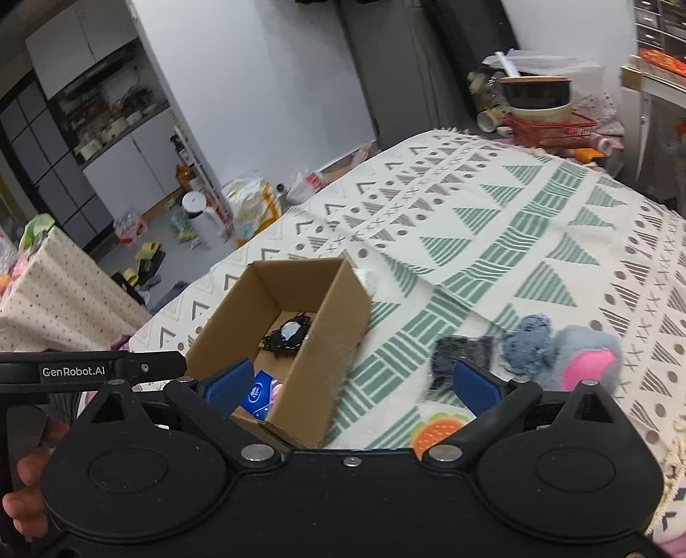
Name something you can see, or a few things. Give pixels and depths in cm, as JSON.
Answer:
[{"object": "grey-pink plush", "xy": [590, 360], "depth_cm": 19.5}, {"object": "bed cover", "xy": [535, 240], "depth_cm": 39.4}]

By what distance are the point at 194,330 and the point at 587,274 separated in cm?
59.8

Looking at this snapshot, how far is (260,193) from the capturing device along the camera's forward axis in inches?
51.28

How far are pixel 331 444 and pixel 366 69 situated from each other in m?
1.69

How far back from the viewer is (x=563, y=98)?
0.46 metres

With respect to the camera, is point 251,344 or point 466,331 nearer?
point 466,331

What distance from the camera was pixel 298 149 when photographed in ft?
4.91

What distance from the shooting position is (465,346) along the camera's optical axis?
29.9cm

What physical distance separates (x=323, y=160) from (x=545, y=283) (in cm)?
148.3

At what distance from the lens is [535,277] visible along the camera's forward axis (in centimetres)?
34.3

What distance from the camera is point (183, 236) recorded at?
1.68m

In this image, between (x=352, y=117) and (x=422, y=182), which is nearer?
(x=422, y=182)

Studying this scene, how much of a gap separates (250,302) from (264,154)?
1.21 metres

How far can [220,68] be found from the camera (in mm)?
1078

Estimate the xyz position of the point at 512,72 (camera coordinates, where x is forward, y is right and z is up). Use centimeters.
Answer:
(54.6, 36.6, 47.9)

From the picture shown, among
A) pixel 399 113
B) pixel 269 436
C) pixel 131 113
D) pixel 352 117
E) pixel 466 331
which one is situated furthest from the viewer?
pixel 131 113

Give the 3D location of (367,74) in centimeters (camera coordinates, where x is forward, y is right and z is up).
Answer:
(142.6, 8.0, 108.9)

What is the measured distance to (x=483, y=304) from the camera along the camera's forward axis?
343mm
